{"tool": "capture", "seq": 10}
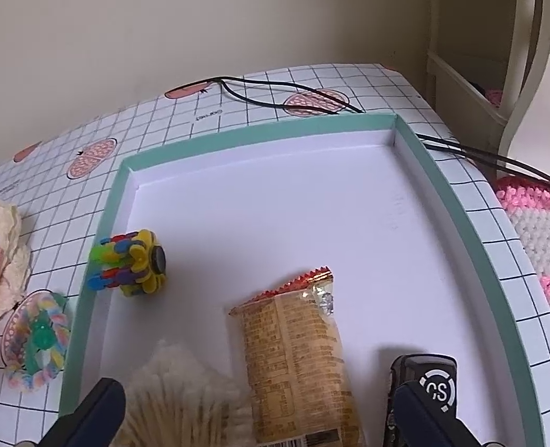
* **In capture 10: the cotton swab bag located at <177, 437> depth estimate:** 10.7 centimetres
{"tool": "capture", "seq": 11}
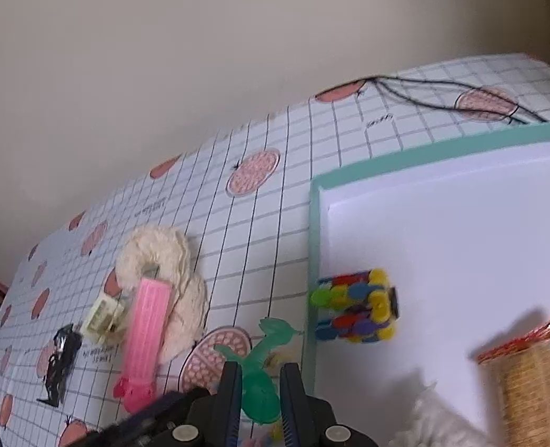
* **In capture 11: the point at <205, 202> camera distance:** 36.5 centimetres
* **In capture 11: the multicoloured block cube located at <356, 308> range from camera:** 15.8 centimetres
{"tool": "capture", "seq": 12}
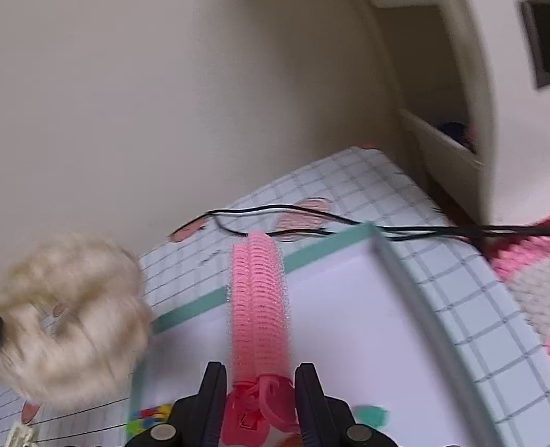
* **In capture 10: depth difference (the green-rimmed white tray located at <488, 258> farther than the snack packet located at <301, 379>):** 2.5 centimetres
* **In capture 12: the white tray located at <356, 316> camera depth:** 22.3 centimetres
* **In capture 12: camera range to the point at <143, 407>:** 21.8 centimetres
